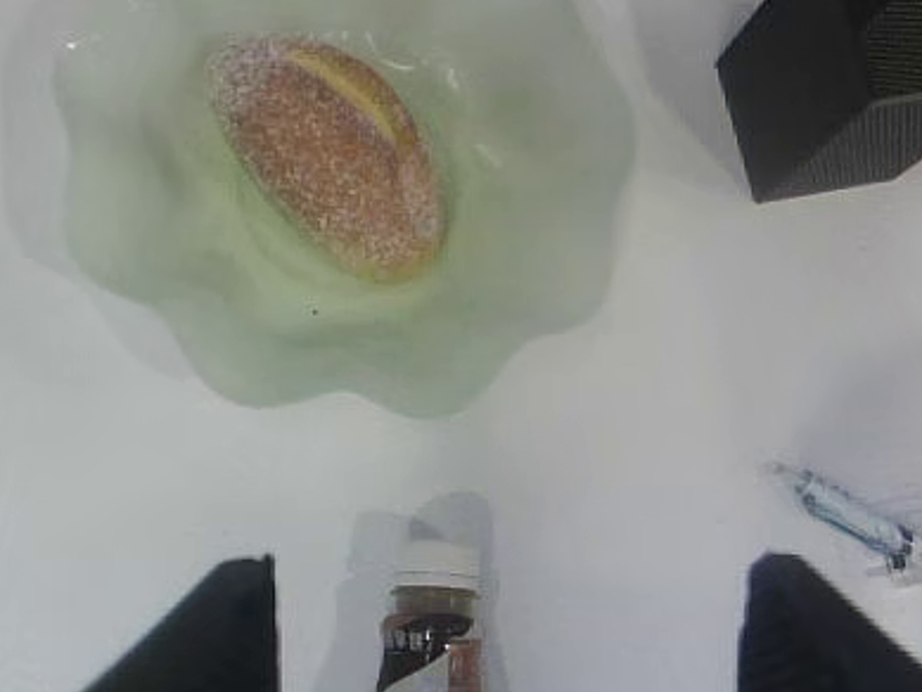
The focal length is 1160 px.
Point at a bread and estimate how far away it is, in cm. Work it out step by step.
Location: (316, 124)
Endpoints: (229, 41), (437, 249)
Size in pixels = √((437 − 229)² + (249 − 41)²) = 294 px
Real size ≈ 11.5 cm
Distance = focal length × real size ÷ size in pixels = 1160 × 11.5 ÷ 294 = 45.4 cm
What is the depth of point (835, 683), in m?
0.093
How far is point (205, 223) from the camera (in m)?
0.472
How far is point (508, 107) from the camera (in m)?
0.492
